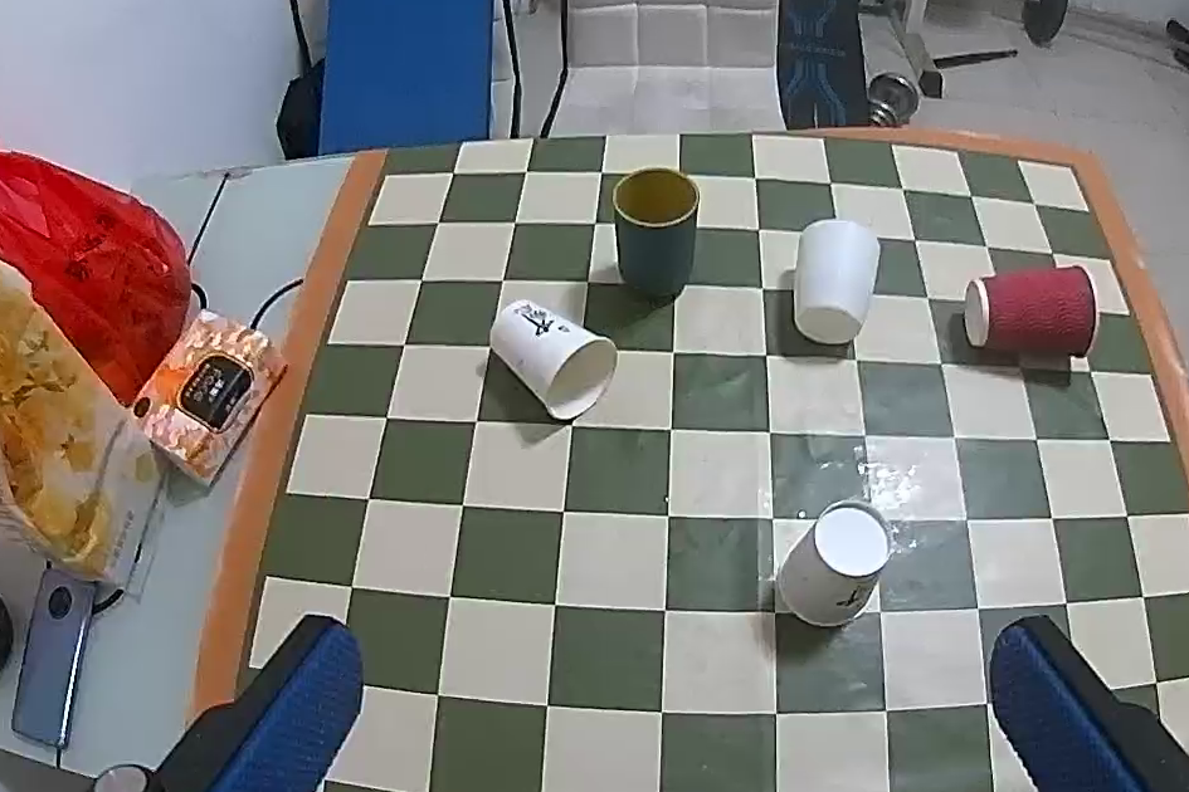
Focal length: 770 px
the white printed paper cup seen at column 831, row 572 aperture needed: 59 mm
d(the red plastic bag seen at column 103, row 265, the white printed paper cup seen at column 831, row 572): 679 mm
the white printed paper cup seen at column 831, row 572 distance to camera: 484 mm
